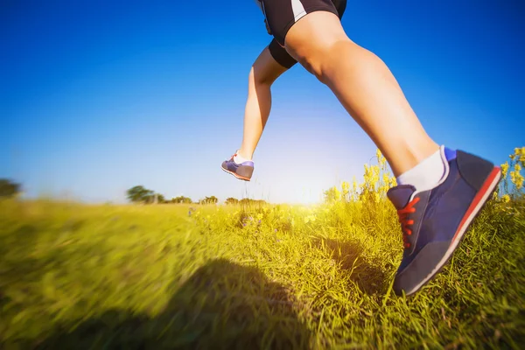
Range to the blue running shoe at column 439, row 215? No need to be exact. around 17 inches
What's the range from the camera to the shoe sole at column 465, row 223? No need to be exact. around 17 inches
